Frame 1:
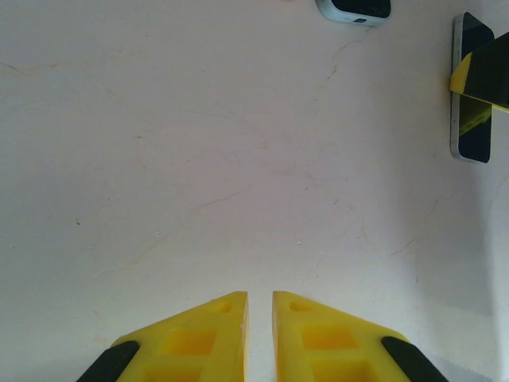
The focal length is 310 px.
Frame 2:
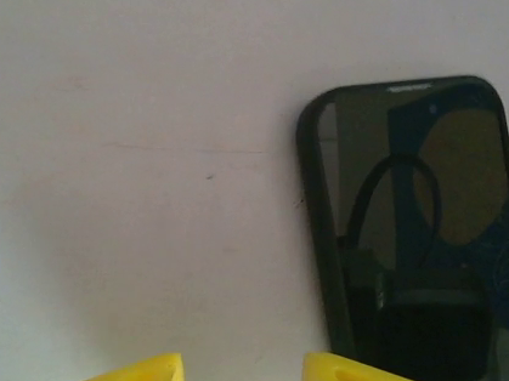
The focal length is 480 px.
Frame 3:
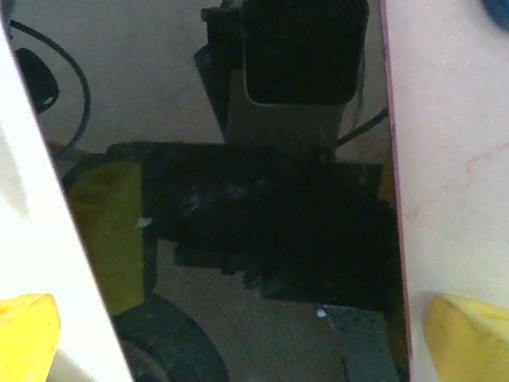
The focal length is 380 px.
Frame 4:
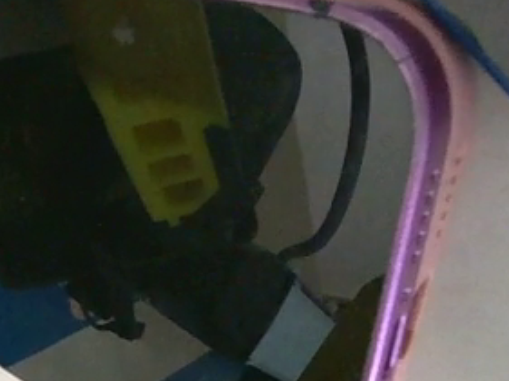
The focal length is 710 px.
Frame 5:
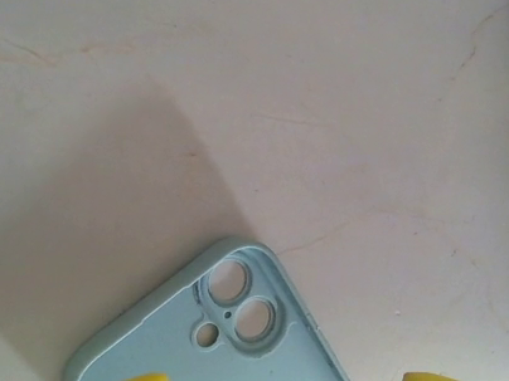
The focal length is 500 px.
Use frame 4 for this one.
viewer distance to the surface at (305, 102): 85 millimetres
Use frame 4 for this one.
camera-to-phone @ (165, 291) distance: 107 millimetres
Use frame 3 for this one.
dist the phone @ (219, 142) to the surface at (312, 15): 33 millimetres
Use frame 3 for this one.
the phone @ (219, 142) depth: 86 millimetres
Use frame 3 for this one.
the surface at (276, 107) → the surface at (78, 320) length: 81 millimetres
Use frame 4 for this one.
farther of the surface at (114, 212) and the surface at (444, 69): The surface at (114, 212)
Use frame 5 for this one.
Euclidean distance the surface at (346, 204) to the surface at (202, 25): 83 millimetres
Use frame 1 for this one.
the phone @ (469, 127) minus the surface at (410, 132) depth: 42 millimetres
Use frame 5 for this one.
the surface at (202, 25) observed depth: 159 millimetres
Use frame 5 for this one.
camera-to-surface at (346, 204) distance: 190 millimetres
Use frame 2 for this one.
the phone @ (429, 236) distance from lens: 149 millimetres
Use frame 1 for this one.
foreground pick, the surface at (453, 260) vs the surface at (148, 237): The surface at (148, 237)
